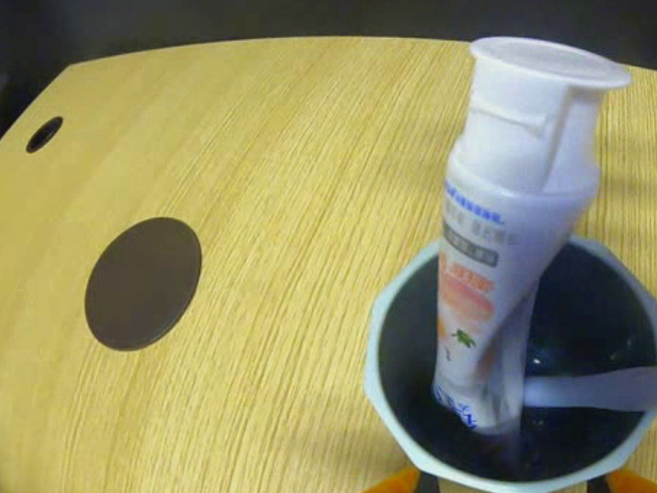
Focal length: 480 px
need distance the light wooden desktop at (x=226, y=171) to the point at (x=340, y=80)
Reply in plain English.
That's roughly 11.3 centimetres.
Between the point at (x=567, y=5) and the point at (x=340, y=80), which is nearer the lens? Reply in plain English.
The point at (x=567, y=5), I think.
Of the two, the point at (x=135, y=168) and the dark round coaster at (x=141, y=284), which is closest to the camera? Reply in plain English.
The dark round coaster at (x=141, y=284) is closer.
How far from the point at (x=612, y=238) is the dark round coaster at (x=141, y=284)? Reply in plain English.
approx 28.7 centimetres
What's the depth of the light wooden desktop at (x=226, y=171) in this frame? Reply in plain English.
Maybe 31.6 centimetres.
